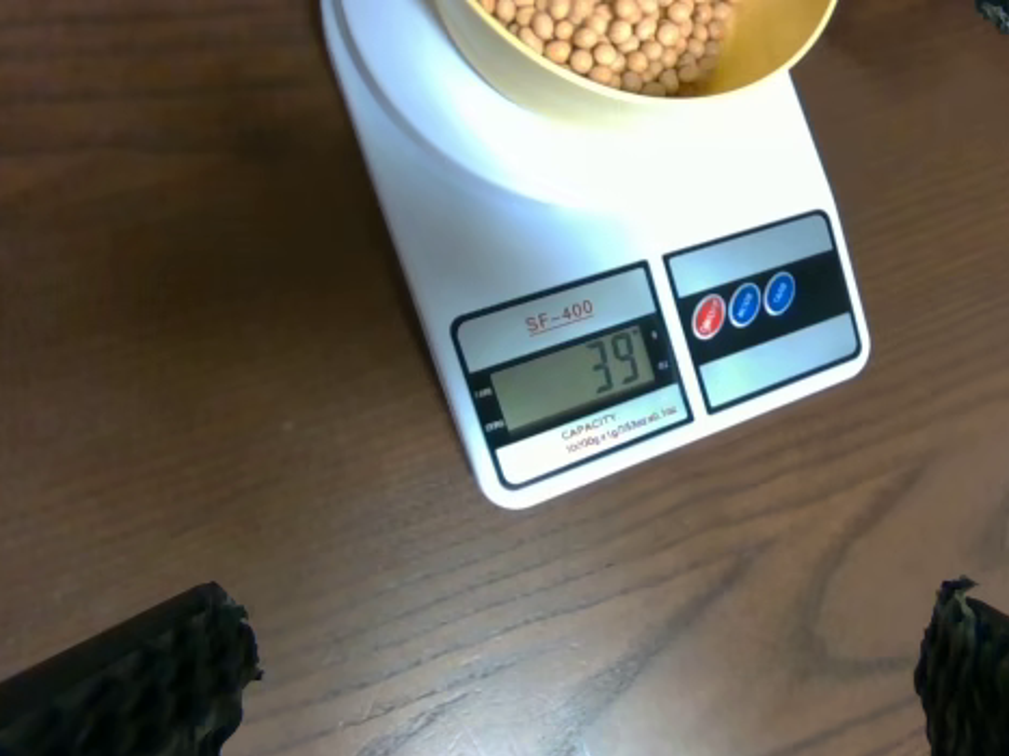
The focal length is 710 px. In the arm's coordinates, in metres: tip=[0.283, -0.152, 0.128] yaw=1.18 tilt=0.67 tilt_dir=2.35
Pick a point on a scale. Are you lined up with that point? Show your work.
Scale: at (625, 258)
Spot straight below the gripper: (463, 555)
Offset right in the picture ≈ 0.045 m
Offset up in the picture ≈ 0.094 m
Picture right, in the arm's axes = (cos(yaw), sin(yaw)) = (cos(1.18), sin(1.18)) = (0.381, 0.925)
Picture up, in the arm's axes = (-sin(yaw), cos(yaw)) = (-0.925, 0.381)
Move = offset right × picture right + offset up × picture up = 0.045 × (0.381, 0.925) + 0.094 × (-0.925, 0.381) = (-0.070, 0.077) m
New position = tip + move = (0.283, -0.152) + (-0.070, 0.077) = (0.213, -0.075) m
Length of the move = √((-0.070)² + 0.077²) = 0.104 m
Lined up (within 0.02 m)? 0.104 ≥ 0.02, so no
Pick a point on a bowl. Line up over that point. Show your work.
Bowl: at (539, 93)
Spot straight below the gripper: (463, 555)
Offset right in the picture ≈ 0.006 m
Offset up in the picture ≈ 0.119 m
Picture right, in the arm's axes = (cos(yaw), sin(yaw)) = (cos(1.18), sin(1.18)) = (0.381, 0.925)
Picture up, in the arm's axes = (-sin(yaw), cos(yaw)) = (-0.925, 0.381)
Move = offset right × picture right + offset up × picture up = 0.006 × (0.381, 0.925) + 0.119 × (-0.925, 0.381) = (-0.108, 0.051) m
New position = tip + move = (0.283, -0.152) + (-0.108, 0.051) = (0.175, -0.101) m
Length of the move = √((-0.108)² + 0.051²) = 0.119 m
Lined up to begin with (within 0.02 m)? 0.119 ≥ 0.02, so no
